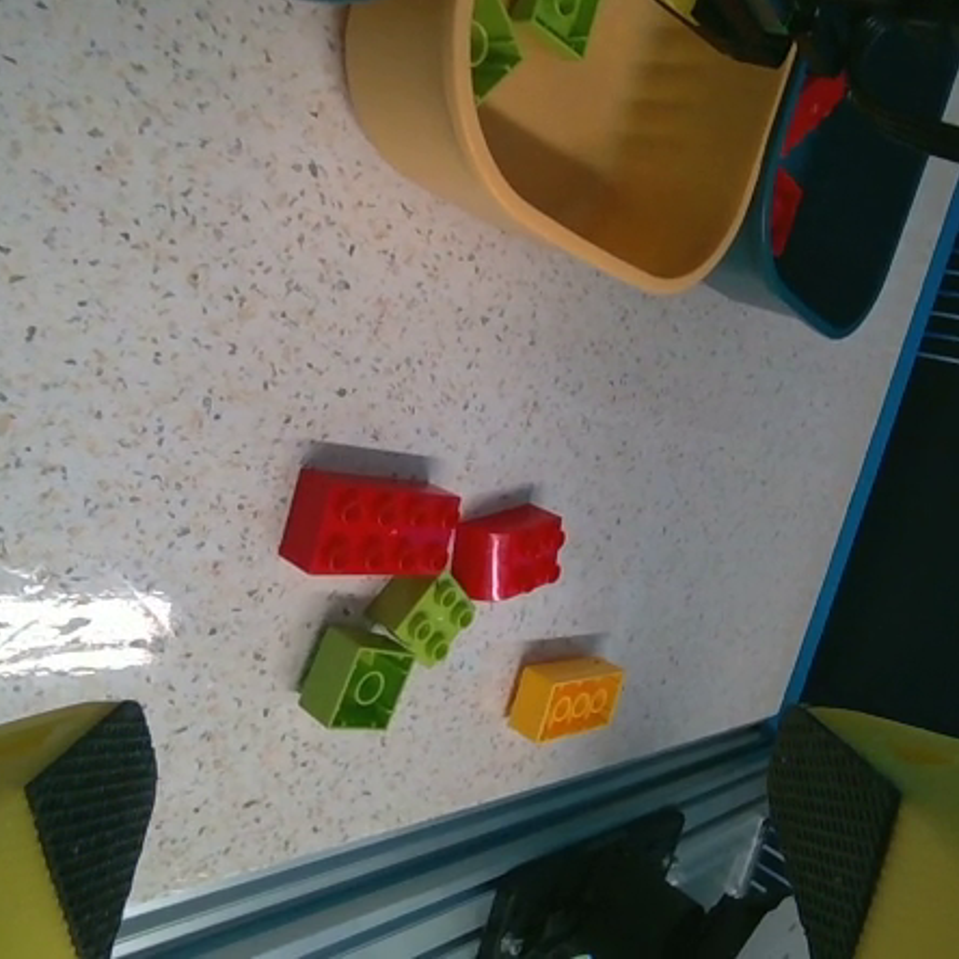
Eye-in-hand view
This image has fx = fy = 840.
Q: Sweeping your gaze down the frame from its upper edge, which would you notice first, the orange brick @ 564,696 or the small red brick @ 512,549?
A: The small red brick
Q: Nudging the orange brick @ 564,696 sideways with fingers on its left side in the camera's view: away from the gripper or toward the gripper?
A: Away from the gripper
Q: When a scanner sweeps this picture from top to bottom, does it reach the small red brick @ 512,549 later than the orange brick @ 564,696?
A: No
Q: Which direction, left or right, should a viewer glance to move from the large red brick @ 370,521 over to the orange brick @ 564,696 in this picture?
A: Right
